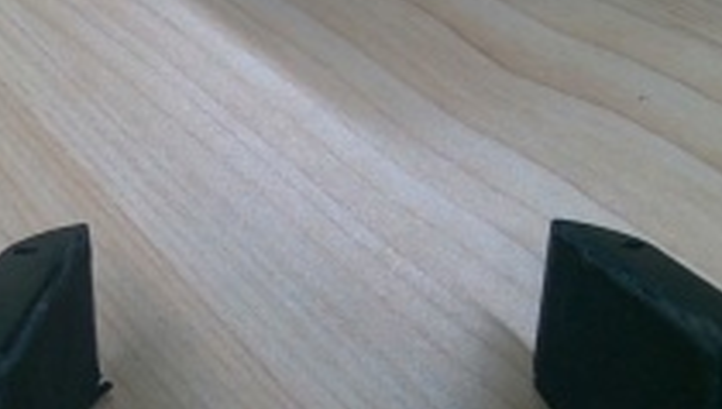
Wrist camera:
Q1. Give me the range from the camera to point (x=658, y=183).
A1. 5.1 in

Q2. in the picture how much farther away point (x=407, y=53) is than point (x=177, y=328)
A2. 1.3 in

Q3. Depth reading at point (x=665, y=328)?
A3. 2.8 in

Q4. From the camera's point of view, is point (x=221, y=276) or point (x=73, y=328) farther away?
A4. Point (x=221, y=276)

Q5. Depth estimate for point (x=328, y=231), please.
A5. 4.7 in

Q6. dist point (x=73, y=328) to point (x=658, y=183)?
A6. 3.8 in

